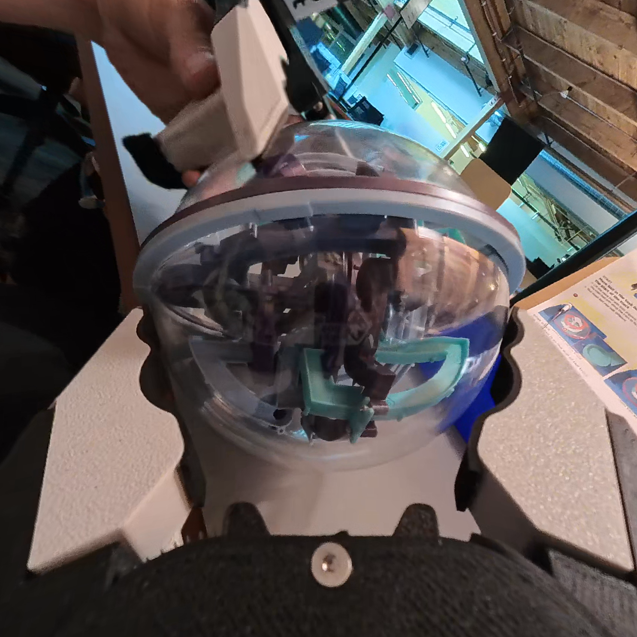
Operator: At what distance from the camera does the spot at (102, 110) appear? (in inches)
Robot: Around 12.9 in.
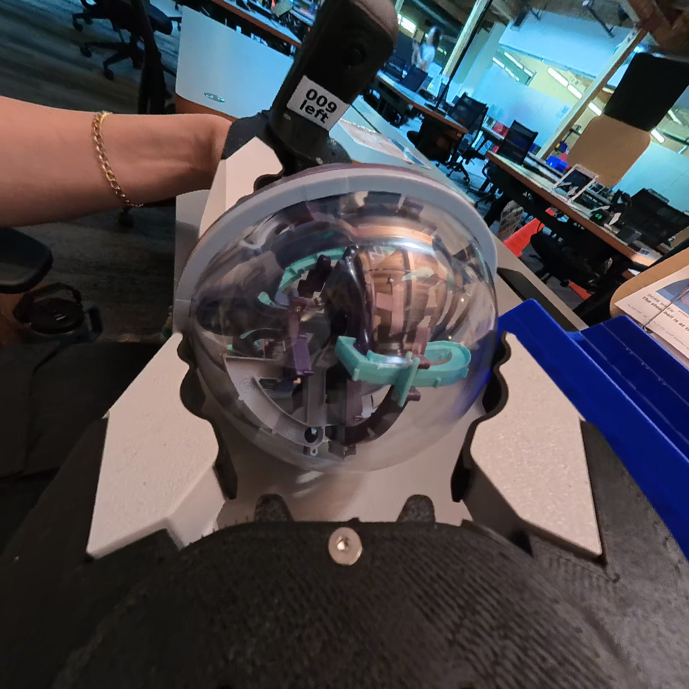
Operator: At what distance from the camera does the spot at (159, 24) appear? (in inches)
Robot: Around 86.3 in.
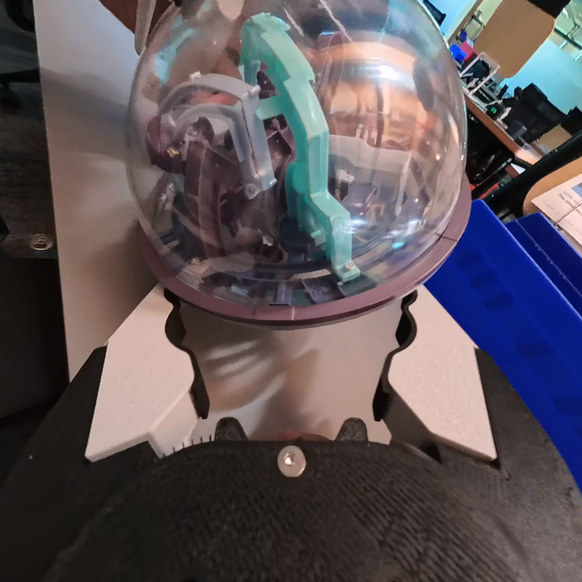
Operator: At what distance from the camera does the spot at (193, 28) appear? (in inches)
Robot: Around 3.3 in.
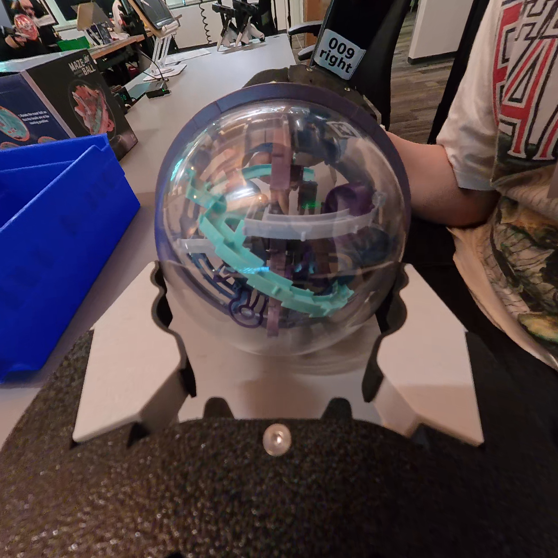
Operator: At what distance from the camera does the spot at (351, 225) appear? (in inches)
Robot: Around 4.2 in.
